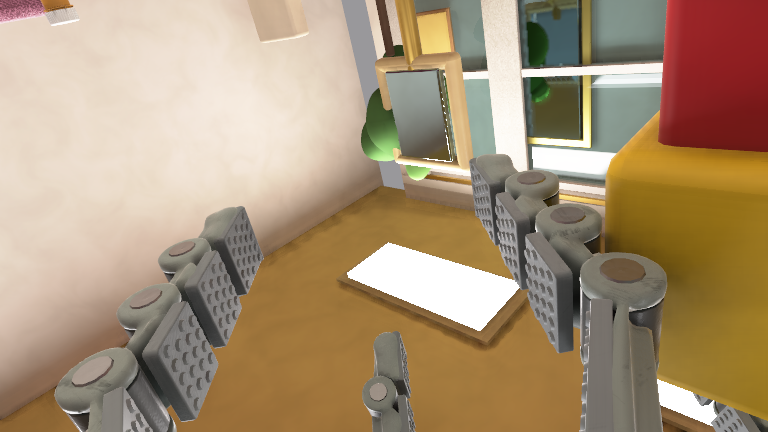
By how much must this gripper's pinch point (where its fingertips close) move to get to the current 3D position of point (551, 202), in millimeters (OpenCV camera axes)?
(54, -8, -24)

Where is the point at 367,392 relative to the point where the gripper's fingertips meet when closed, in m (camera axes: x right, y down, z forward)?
(0.000, 0.071, 0.043)

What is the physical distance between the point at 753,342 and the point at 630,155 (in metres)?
0.04

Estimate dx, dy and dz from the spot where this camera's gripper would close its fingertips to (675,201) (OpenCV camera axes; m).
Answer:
(0.063, -0.007, -0.063)

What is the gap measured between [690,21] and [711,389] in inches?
3.06

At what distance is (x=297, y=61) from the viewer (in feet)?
15.65

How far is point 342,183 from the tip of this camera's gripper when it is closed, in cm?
540.7

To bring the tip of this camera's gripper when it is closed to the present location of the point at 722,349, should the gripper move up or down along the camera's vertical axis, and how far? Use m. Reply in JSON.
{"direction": "down", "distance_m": 0.024}

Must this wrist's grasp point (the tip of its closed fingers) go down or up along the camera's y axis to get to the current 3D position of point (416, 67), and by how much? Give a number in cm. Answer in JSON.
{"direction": "up", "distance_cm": 97.5}

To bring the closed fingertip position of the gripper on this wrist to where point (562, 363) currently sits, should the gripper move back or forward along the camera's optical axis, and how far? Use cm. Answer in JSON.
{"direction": "forward", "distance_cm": 269.0}

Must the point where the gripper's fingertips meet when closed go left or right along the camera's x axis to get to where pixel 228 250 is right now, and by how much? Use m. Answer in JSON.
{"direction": "left", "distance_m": 0.041}

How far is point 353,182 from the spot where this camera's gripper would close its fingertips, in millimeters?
5523

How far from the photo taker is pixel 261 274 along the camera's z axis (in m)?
4.60

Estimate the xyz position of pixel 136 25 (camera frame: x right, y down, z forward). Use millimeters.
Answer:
(-2003, -1541, 3655)

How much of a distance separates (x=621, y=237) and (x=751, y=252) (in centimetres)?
2.2

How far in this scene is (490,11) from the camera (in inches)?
139.62

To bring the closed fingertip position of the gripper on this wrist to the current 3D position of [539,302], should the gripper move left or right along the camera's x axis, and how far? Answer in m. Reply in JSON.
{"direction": "right", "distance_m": 0.043}

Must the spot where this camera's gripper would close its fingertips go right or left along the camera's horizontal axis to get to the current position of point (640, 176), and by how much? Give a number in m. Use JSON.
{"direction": "right", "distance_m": 0.058}

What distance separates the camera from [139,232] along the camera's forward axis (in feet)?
12.96

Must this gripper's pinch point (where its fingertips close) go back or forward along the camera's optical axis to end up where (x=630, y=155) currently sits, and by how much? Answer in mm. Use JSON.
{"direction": "back", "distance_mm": 57}
